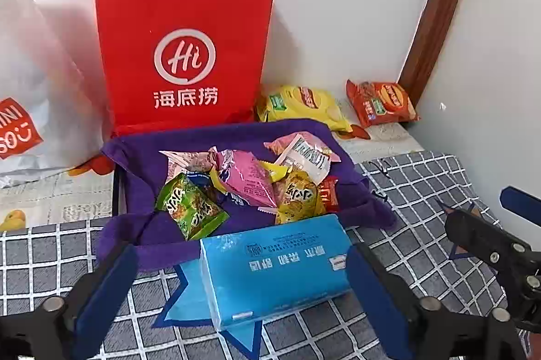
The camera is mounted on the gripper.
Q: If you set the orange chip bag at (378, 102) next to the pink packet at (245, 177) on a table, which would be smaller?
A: The pink packet
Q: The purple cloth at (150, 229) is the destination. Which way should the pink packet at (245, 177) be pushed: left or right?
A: Left
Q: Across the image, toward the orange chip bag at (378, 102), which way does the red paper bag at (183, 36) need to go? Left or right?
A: Right
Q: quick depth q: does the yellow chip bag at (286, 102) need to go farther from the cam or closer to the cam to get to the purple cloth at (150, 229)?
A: Closer
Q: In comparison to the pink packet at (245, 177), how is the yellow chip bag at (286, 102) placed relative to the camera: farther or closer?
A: Farther
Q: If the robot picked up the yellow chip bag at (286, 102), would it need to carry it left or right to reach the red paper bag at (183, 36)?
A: Left
